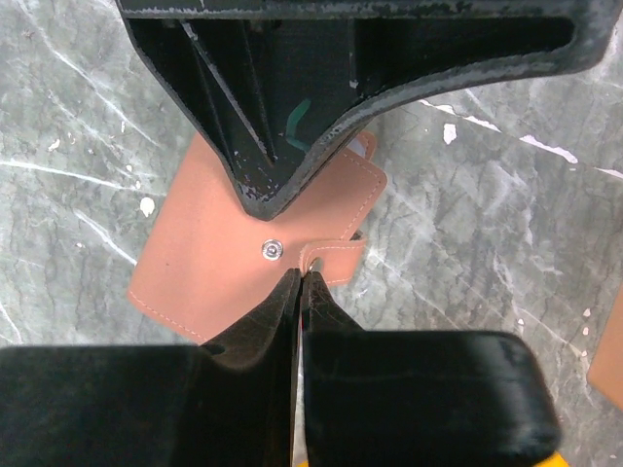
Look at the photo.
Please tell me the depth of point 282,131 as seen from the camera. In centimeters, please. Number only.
10.7

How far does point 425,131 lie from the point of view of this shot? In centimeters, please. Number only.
17.3

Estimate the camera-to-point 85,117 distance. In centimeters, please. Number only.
16.5

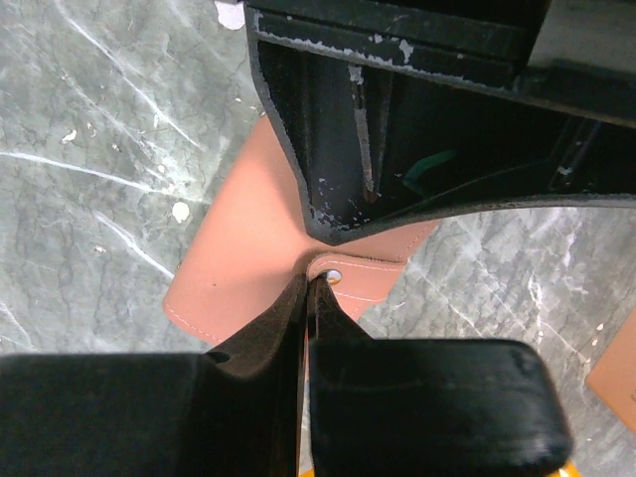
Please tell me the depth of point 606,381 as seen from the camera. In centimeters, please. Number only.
22.2

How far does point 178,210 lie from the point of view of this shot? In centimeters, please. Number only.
15.8

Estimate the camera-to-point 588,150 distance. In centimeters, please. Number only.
6.3

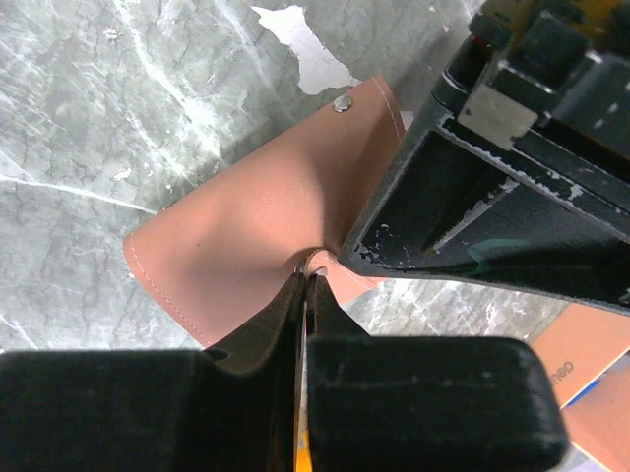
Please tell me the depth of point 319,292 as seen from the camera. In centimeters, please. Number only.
12.0

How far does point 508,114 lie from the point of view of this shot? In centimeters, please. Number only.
6.0

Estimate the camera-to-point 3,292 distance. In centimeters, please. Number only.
14.8

